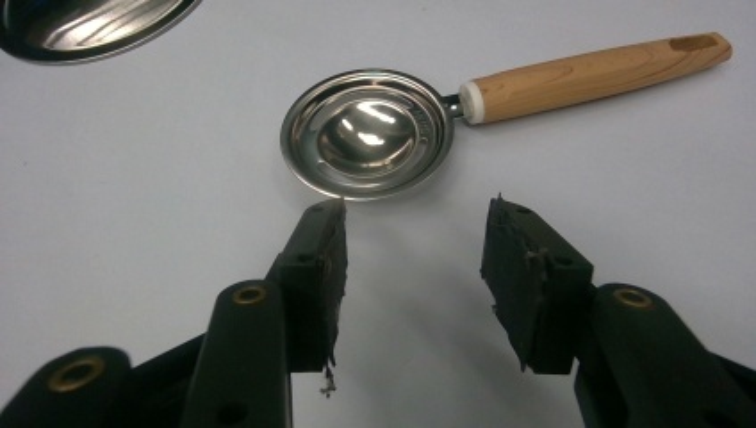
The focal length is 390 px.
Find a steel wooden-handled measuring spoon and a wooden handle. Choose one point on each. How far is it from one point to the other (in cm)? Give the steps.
Steel wooden-handled measuring spoon: at (368, 127), depth ≈ 16.7 cm
Wooden handle: at (557, 84), depth ≈ 16.2 cm
Difference across the image ≈ 8.1 cm
Depth difference = 16.7 - 16.2 = 0.5 cm
Straight-line distance = √(difference across the image² + depth difference²) = √(8.1² + 0.5²) = 8.1 cm
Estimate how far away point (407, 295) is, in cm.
14.6
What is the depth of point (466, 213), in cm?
15.9
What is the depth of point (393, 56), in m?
0.203
